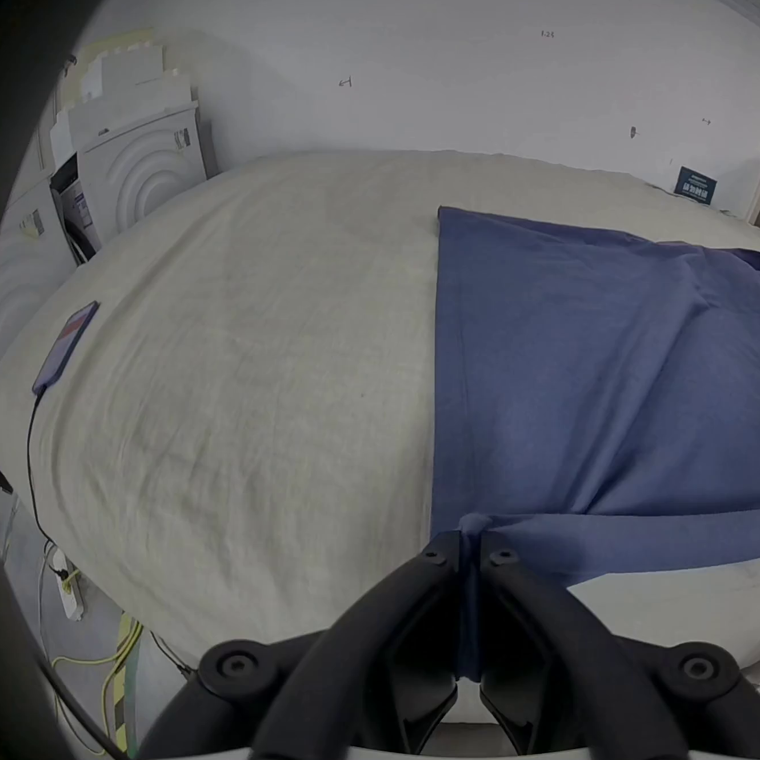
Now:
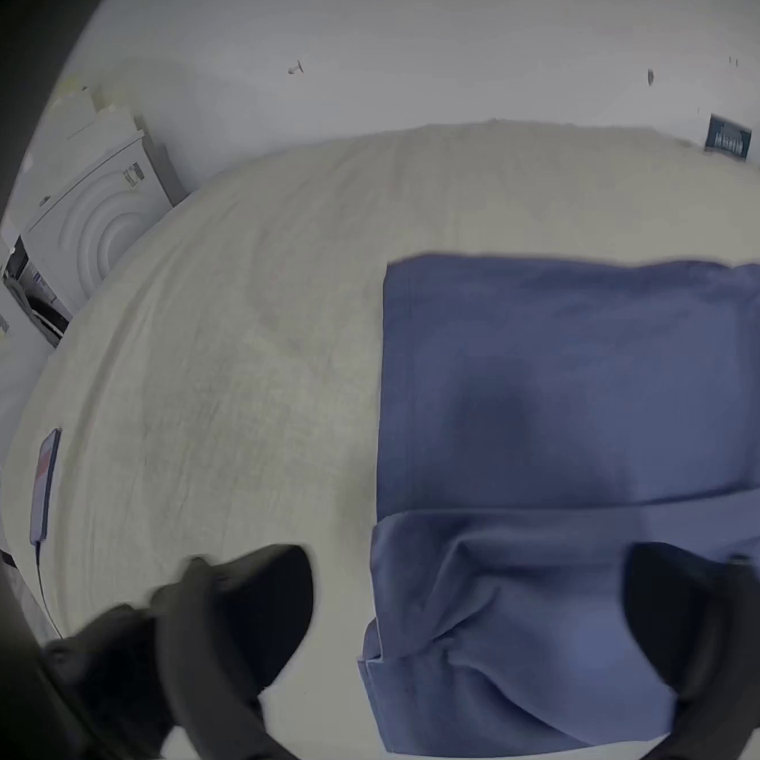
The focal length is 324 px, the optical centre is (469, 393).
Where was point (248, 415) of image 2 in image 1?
[337, 265]
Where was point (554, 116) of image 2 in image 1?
[549, 157]
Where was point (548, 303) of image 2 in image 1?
[536, 241]
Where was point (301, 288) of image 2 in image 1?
[372, 218]
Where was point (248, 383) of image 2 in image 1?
[336, 252]
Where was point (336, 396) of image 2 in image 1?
[406, 259]
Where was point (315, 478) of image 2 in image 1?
[392, 288]
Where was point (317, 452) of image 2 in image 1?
[393, 279]
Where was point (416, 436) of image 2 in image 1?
[460, 275]
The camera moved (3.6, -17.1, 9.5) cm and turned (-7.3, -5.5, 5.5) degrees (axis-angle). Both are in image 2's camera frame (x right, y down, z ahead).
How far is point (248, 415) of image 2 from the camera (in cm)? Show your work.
In image 1: (337, 265)
Lens distortion: too large to triangulate
Depth by eye ≈ 19.4 cm
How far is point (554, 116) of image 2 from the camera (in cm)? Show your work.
In image 1: (549, 157)
Lens distortion: too large to triangulate
Depth by eye ≈ 66.1 cm
